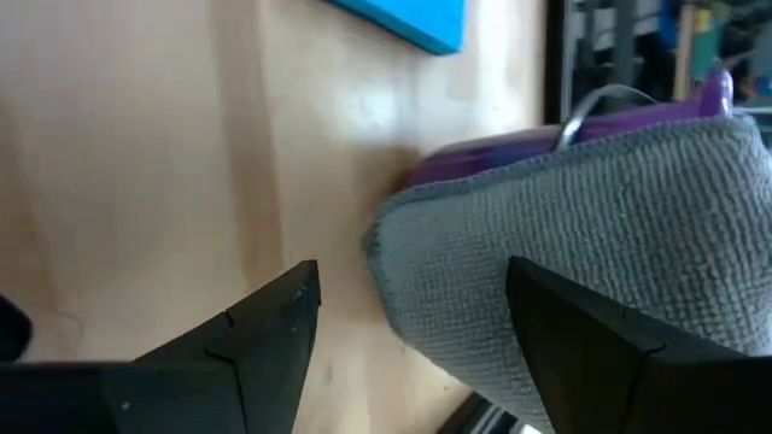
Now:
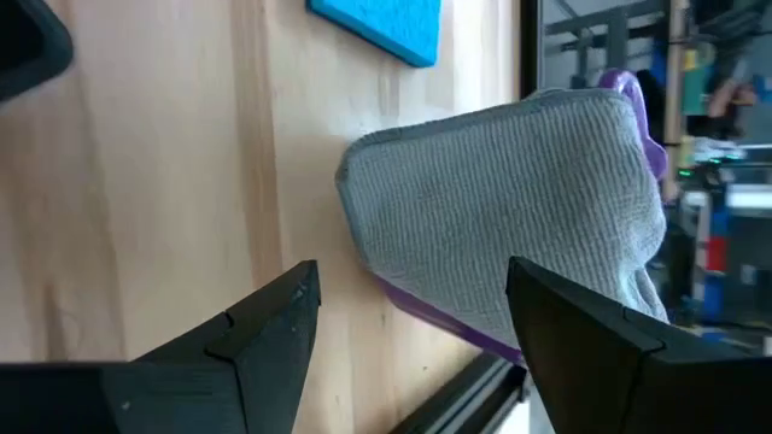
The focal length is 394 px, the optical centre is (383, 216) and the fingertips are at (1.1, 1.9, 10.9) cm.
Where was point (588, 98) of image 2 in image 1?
[701, 132]
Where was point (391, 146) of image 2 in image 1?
[434, 202]
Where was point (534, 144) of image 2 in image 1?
[625, 196]
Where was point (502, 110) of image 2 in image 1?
[579, 150]
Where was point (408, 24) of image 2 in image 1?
[429, 7]
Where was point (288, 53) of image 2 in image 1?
[287, 46]
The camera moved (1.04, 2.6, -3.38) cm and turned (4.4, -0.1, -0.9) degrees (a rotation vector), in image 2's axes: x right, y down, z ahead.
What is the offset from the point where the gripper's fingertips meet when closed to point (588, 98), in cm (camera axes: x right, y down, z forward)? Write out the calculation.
Same point in image 1: (701, 132)
Lens distortion: small
With the camera's turn undone = (701, 132) rotated by (-4.4, 0.1, 0.9) degrees = (699, 168)
Disparity in x = 699 - 588 = 111 px
Pixels from centre = 699 - 383 = 316 px
Depth = (focal length * move right - pixels from centre * move ahead) / disparity = (394 * 1.04 - 316 * (-3.38)) / 111 = (409.76 - (-1068.08)) / 111 = 1477.84 / 111 = 13.3 cm
Right of the camera = (x - centre x) * depth / focal length = (588 - 383) * 13.3 / 394 = 6.9 cm
Down from the camera = (y - centre y) * depth / focal length = (98 - 216) * 13.3 / 394 = -4.0 cm
From the fingertips = (right, down, depth) - fingertips = (6.9, -4.0, 13.3) - (1.1, 1.9, 10.9) = (5.8, -5.9, 2.4) cm
Would closing now pinch that exact spot? no
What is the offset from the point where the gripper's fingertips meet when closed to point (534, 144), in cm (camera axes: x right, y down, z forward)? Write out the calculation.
Same point in image 1: (625, 196)
Lens distortion: small
With the camera's turn undone = (625, 196) rotated by (-4.4, 0.1, 0.9) degrees = (626, 230)
Disparity in x = 626 - 534 = 92 px
Pixels from centre = 626 - 383 = 243 px
Depth = (focal length * move right - pixels from centre * move ahead) / disparity = (394 * 1.04 - 243 * (-3.38)) / 92 = (409.76 - (-821.34)) / 92 = 1231.1 / 92 = 13.4 cm
Right of the camera = (x - centre x) * depth / focal length = (534 - 383) * 13.4 / 394 = 5.1 cm
Down from the camera = (y - centre y) * depth / focal length = (144 - 216) * 13.4 / 394 = -2.4 cm
From the fingertips = (right, down, depth) - fingertips = (5.1, -2.4, 13.4) - (1.1, 1.9, 10.9) = (4.0, -4.3, 2.5) cm
Would closing now pinch that exact spot? no
